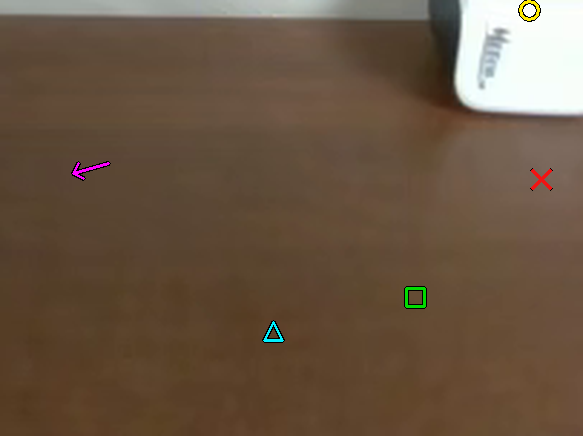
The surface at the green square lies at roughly 40.0 cm from the camera.
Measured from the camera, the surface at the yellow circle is 51.7 cm away.
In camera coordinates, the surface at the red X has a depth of 48.7 cm.
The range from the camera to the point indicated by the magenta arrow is 45.6 cm.
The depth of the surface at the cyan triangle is 37.3 cm.
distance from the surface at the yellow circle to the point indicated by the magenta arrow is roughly 26.2 cm
